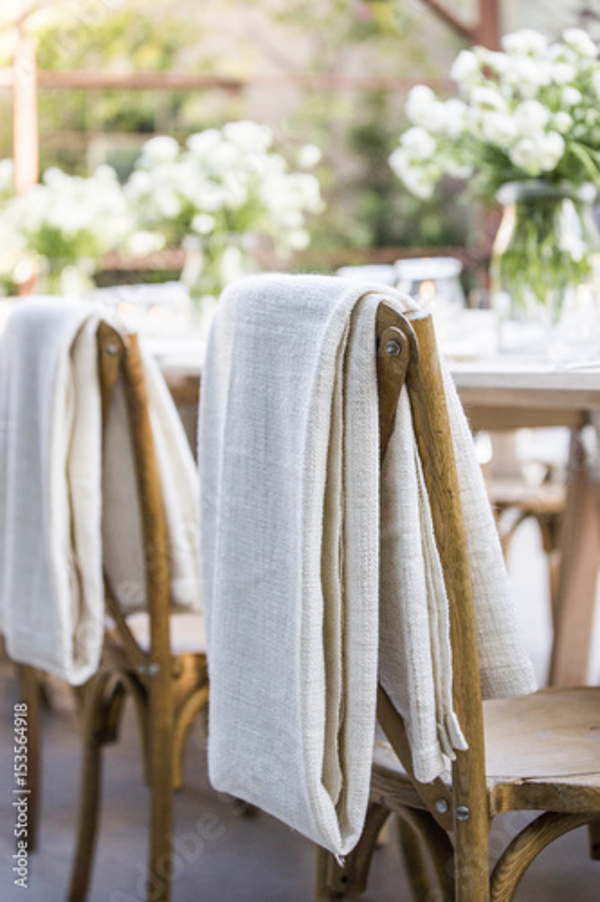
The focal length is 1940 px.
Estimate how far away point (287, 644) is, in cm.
186.6
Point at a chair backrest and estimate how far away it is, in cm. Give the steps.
Position in the image: (453, 554)
Opposite edges: (409, 316), (467, 839)
Size in the image = √((467 - 409)² + (839 - 316)²) = 526 px
Actual size ≈ 49.6 cm
Depth = focal length × actual size / size in the image = 1940 × 49.6 / 526 = 182.9 cm
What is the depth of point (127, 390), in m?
2.285
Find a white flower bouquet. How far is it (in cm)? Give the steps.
Position in the image: (224, 197)
Opposite edges: (125, 190), (321, 201)
Size in the image = √((321 - 125)² + (201 - 190)²) = 196 px
Actual size ≈ 31.8 cm
Depth = focal length × actual size / size in the image = 1940 × 31.8 / 196 = 314.8 cm
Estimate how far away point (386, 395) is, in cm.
182.5
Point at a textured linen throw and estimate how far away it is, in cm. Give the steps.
Position in the image: (325, 561)
Opposite edges: (298, 280), (352, 843)
Size in the image = √((352 - 298)² + (843 - 280)²) = 566 px
Actual size ≈ 54.2 cm
Depth = focal length × actual size / size in the image = 1940 × 54.2 / 566 = 185.8 cm
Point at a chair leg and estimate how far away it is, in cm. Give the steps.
Position in the image: (31, 749)
Opposite edges: (26, 664), (35, 848)
Size in the image = √((35 - 26)² + (848 - 664)²) = 184 px
Actual size ≈ 25.4 cm
Depth = focal length × actual size / size in the image = 1940 × 25.4 / 184 = 267.8 cm
